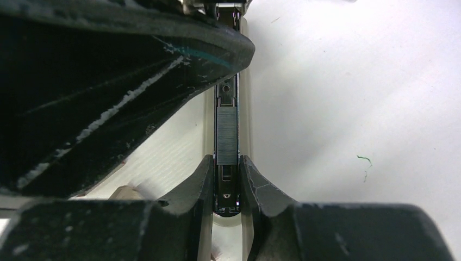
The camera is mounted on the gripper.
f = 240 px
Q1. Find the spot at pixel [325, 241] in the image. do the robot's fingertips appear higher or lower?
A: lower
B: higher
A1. B

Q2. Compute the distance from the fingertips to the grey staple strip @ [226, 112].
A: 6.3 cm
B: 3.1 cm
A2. B

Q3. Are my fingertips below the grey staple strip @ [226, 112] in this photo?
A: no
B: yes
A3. B

